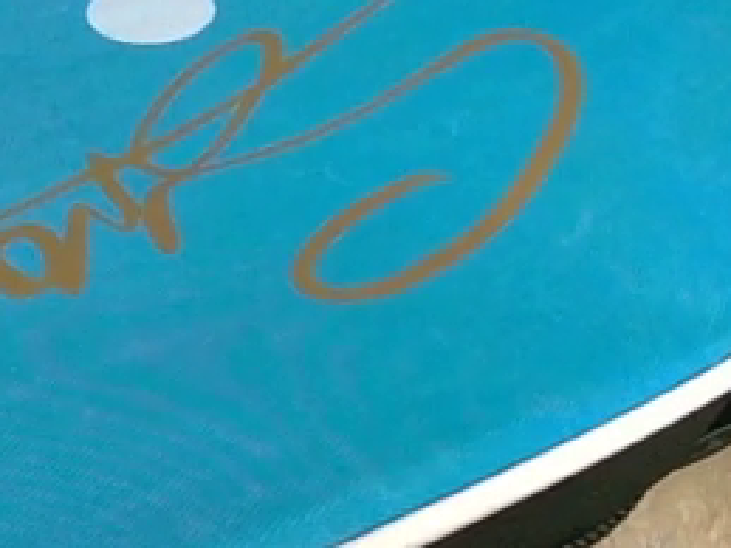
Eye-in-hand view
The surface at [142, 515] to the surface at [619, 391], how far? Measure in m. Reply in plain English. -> They're about 0.049 metres apart.
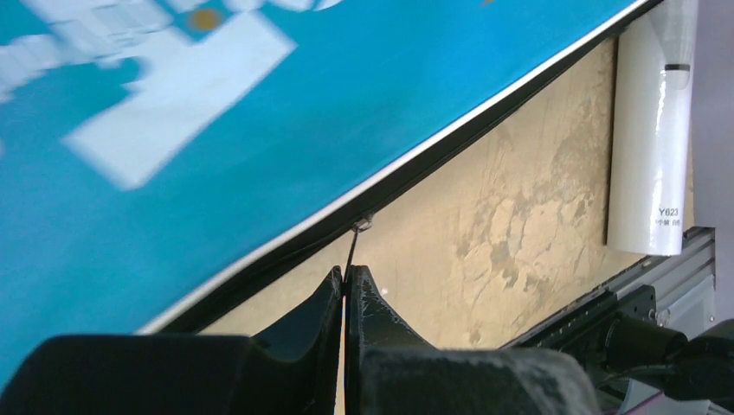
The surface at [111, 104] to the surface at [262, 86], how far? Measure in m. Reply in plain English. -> They're about 0.068 metres apart.
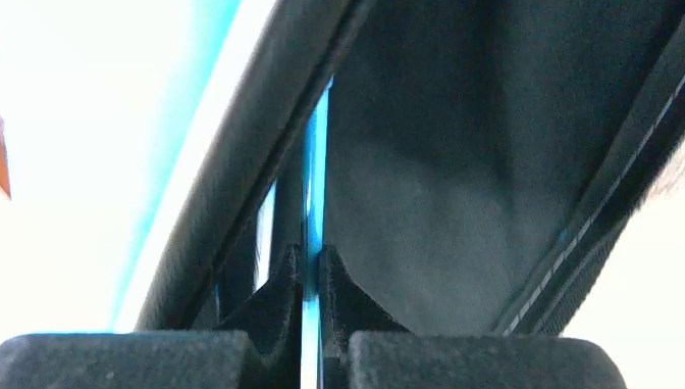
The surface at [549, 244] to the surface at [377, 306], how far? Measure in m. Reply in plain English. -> They're about 0.110 metres apart.
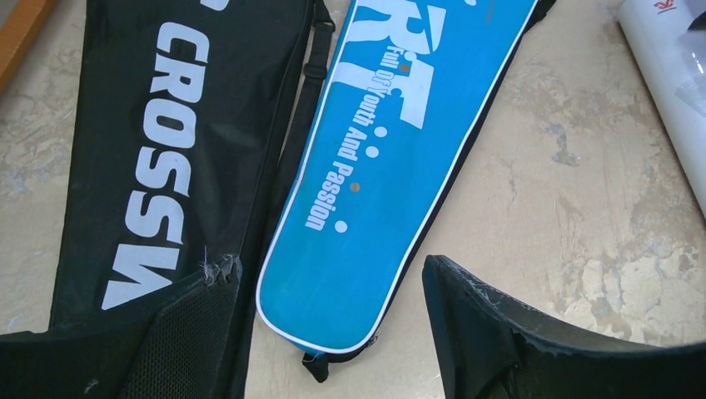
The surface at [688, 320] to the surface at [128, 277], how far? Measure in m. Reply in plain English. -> They're about 0.525 metres apart.
